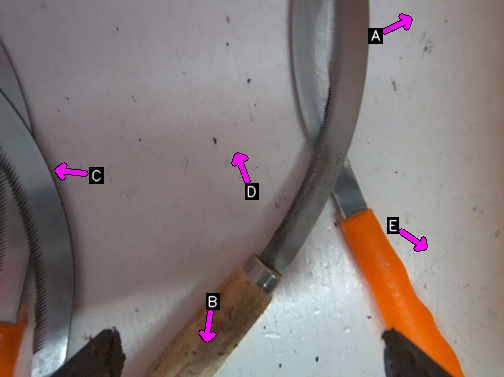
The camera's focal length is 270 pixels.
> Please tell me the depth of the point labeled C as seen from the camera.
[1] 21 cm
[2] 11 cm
2
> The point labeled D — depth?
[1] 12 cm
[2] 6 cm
1
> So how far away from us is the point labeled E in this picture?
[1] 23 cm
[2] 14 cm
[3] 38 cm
2
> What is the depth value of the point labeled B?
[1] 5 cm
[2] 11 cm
2
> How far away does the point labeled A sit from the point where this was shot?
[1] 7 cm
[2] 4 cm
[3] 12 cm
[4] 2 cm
3
